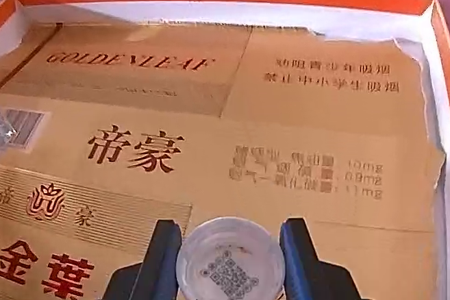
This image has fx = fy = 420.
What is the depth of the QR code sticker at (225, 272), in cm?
12.5
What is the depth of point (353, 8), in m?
0.236
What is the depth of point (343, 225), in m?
0.162
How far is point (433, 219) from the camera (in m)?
0.159
